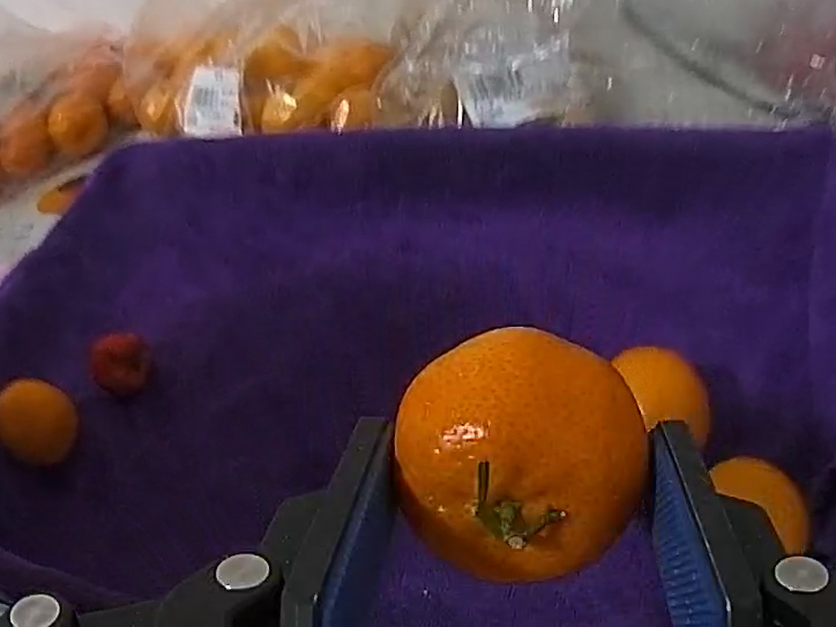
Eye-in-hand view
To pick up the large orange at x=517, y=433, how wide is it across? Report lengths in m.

~0.038 m

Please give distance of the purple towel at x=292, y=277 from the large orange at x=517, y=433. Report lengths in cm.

~19.5 cm

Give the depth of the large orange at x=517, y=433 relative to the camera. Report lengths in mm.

~100 mm

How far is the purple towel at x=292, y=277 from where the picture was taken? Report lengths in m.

~0.272 m

